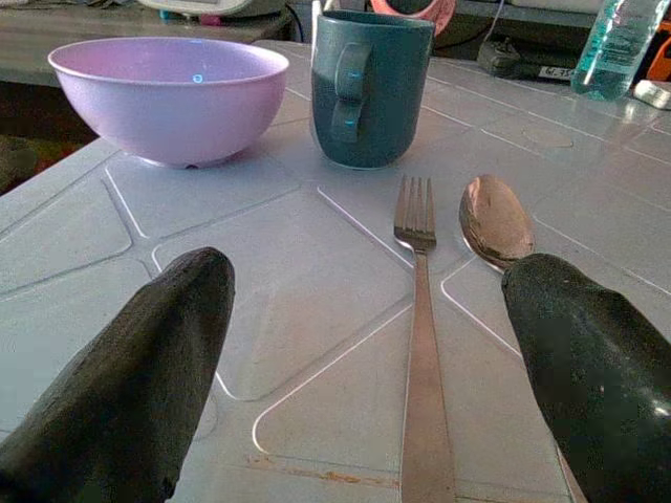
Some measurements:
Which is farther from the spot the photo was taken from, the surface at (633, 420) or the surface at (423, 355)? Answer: the surface at (423, 355)
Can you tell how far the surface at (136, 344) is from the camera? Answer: 6.3cm
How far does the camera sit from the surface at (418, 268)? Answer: 19.9cm
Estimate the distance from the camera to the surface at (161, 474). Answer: 6.5cm
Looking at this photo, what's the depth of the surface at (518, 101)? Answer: 48.8cm
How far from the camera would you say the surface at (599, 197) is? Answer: 28.8cm
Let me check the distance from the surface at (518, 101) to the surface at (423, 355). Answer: 43.2cm
